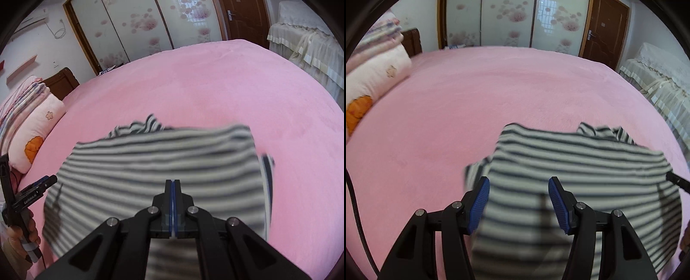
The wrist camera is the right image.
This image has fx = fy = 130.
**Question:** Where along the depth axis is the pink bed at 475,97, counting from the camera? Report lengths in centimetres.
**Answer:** 29.5

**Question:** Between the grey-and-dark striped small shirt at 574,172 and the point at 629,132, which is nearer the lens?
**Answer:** grey-and-dark striped small shirt at 574,172

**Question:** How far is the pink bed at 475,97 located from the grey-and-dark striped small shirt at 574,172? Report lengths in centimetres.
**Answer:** 27.0

